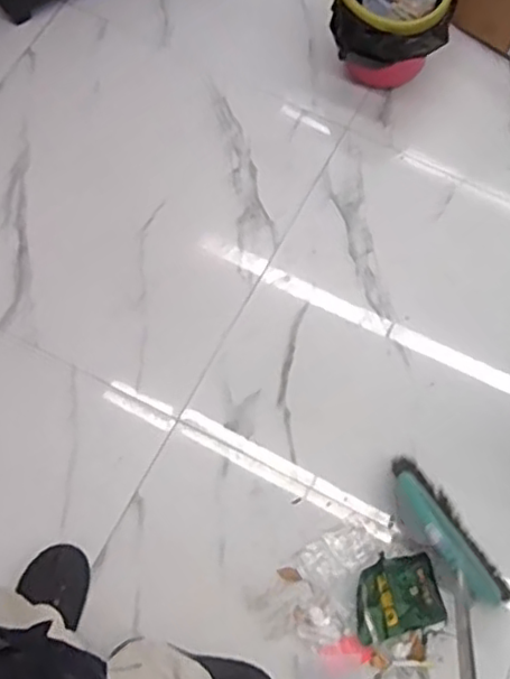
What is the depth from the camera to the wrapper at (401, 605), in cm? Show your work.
Edges: (382, 555), (382, 644)
True size across the view ≈ 16.8 cm
Size in the image = 644 - 555 = 89 px
Focal length ≈ 700 px
Distance from the camera = focal length × true size / size in the image = 700 × 16.8 / 89 = 132.1 cm
